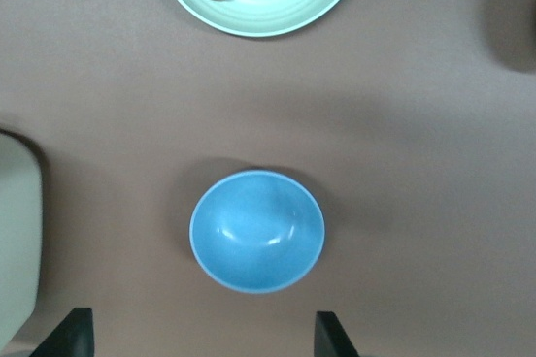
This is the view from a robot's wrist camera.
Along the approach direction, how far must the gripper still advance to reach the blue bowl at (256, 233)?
Around 25.8 cm forward.
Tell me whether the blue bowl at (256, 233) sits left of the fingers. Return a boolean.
False
